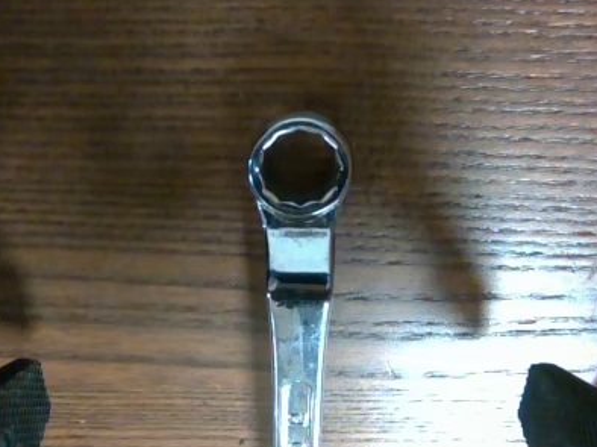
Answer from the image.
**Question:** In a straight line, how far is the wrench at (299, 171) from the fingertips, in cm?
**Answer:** ~4.2cm

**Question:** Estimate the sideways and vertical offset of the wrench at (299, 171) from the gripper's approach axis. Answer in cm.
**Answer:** 0.3cm right; 3.8cm up

